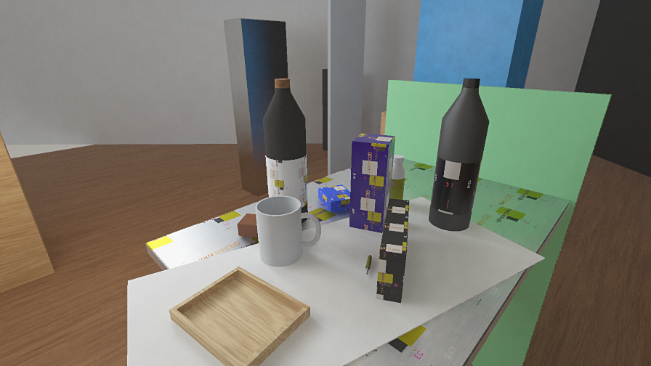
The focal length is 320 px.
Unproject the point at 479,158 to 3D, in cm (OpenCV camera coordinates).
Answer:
(30.5, -4.8, 63.7)

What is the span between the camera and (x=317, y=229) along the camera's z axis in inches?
22.96

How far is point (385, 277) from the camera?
485 mm

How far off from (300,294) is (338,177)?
523mm

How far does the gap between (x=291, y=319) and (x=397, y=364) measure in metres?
0.148

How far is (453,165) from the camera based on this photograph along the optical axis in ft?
2.109

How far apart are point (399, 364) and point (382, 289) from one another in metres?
0.113

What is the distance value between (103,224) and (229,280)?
2126mm

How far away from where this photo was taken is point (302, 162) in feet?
2.234

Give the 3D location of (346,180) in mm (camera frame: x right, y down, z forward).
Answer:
(65, -8, 970)

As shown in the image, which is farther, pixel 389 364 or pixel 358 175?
pixel 358 175

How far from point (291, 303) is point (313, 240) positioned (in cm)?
13.9

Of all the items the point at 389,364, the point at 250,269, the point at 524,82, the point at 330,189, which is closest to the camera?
the point at 389,364

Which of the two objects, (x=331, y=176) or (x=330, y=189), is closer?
(x=330, y=189)

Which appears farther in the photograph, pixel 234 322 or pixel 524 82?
pixel 524 82

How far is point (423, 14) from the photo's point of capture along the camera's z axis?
65.04 inches

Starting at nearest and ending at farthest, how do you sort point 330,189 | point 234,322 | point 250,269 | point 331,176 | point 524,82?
point 234,322, point 250,269, point 330,189, point 331,176, point 524,82

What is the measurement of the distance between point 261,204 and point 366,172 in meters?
0.216

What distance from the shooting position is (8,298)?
1527 millimetres

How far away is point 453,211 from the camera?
67.5 cm

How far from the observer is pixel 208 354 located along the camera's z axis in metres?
0.414

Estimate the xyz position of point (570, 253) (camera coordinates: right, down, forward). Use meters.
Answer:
(1.416, 0.409, 1.851)

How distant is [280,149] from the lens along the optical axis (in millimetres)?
649
